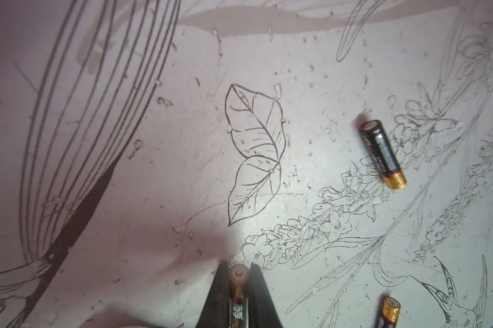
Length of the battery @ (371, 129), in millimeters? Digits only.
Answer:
44
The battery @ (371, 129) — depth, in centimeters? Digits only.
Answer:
10.2
